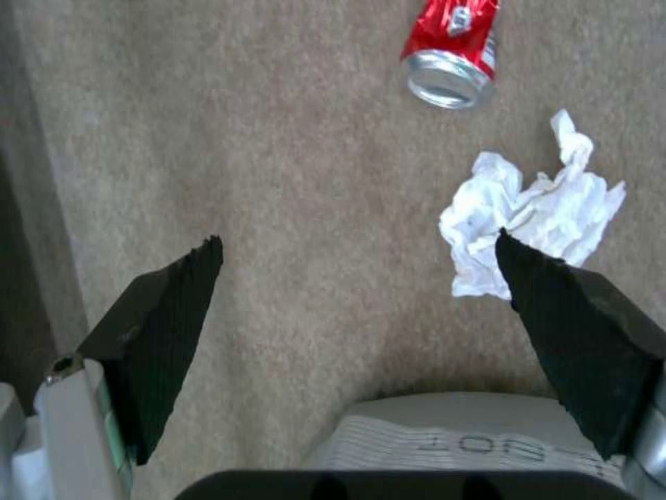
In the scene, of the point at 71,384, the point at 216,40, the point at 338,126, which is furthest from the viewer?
the point at 216,40

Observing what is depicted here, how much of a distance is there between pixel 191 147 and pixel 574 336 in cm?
34.2

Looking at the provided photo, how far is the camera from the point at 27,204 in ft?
1.688

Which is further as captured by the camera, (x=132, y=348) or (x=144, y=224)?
(x=144, y=224)

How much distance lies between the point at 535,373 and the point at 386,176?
160 mm

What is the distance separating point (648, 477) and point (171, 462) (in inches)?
23.49

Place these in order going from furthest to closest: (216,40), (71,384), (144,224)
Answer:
(144,224)
(216,40)
(71,384)

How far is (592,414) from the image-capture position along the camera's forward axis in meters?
0.079

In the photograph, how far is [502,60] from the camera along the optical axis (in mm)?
212

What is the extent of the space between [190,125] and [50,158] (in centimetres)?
27.0

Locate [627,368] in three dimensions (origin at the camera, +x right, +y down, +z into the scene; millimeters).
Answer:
(62, 18, 70)

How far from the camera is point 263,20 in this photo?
272mm

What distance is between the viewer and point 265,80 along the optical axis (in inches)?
11.28

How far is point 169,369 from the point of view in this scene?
8.9 cm

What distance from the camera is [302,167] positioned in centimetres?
29.4

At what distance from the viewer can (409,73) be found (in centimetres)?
20.5

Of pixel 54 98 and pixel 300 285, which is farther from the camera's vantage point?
pixel 54 98

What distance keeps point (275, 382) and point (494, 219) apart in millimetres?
265

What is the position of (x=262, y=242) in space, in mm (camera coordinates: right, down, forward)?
(-70, -7, 335)

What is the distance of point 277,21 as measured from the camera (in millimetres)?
268

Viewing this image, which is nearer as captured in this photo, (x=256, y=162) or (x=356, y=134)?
(x=356, y=134)

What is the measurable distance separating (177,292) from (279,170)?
8.68 inches

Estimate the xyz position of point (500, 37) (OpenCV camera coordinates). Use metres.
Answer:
(0.104, -0.100, 0.209)
